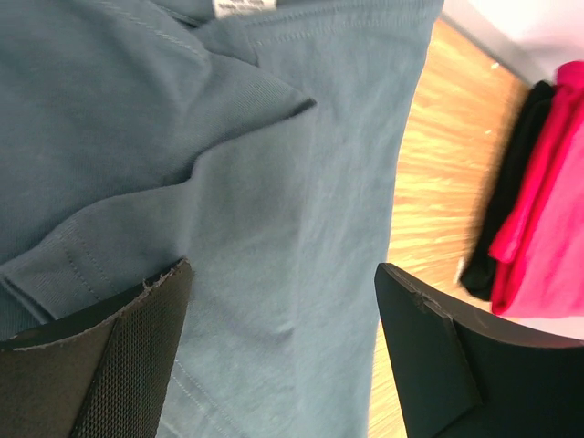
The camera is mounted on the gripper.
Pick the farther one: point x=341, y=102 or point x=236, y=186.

point x=341, y=102

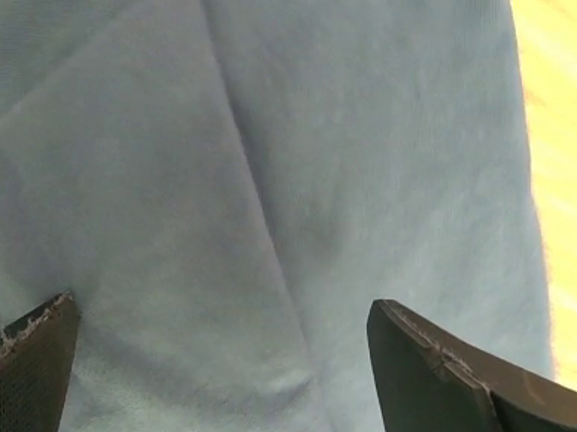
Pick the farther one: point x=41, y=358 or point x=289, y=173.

point x=289, y=173

